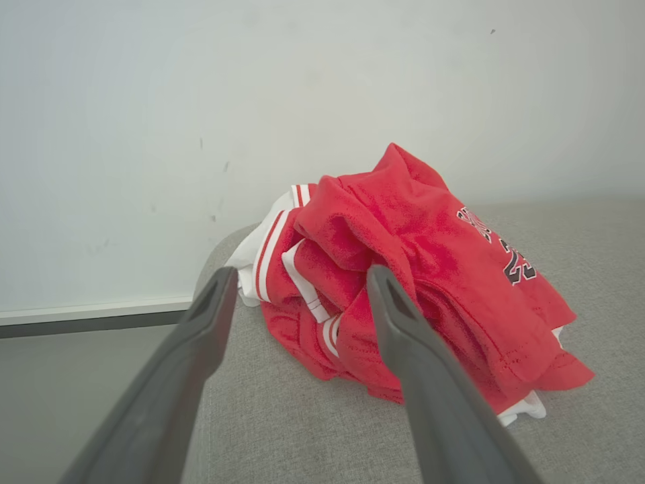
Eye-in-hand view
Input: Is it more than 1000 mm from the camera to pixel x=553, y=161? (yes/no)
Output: no
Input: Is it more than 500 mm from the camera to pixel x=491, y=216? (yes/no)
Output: no
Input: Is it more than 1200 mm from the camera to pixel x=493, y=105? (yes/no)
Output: no
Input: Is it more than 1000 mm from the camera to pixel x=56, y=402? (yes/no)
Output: no
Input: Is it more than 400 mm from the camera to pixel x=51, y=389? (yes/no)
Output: yes
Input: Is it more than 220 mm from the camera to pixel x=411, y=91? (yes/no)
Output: yes
